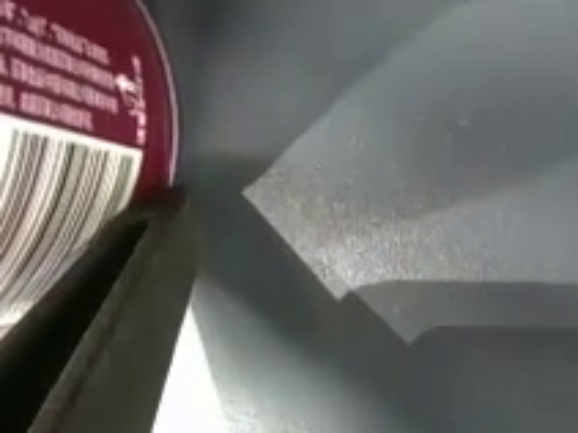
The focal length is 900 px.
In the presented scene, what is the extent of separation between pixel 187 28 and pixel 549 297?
0.067m

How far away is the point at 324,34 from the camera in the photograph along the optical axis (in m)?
0.136

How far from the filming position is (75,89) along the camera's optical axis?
0.119m

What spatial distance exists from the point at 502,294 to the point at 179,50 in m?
0.060

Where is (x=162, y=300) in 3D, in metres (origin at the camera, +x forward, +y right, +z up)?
(0.121, -0.015, -0.011)

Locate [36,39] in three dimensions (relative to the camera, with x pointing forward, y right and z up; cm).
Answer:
(11.3, -2.8, 2.0)

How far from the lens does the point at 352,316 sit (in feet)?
0.441

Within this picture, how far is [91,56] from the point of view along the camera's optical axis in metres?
0.123

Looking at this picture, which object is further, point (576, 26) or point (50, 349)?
point (576, 26)

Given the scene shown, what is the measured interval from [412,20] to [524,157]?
0.026 metres

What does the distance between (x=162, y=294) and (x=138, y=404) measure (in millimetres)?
17

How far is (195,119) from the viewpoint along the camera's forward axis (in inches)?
5.52

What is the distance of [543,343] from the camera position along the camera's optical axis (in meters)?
0.128

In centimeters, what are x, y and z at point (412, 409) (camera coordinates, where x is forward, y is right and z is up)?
(13.3, 1.9, -2.9)

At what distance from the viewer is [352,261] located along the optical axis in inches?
5.29

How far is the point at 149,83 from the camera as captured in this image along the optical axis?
0.447 feet

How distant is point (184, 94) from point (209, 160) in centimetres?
1.0

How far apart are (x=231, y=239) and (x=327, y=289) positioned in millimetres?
16

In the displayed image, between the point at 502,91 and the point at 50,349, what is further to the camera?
the point at 502,91

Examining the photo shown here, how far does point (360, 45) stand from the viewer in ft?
0.442

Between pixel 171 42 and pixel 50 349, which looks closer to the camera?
pixel 50 349
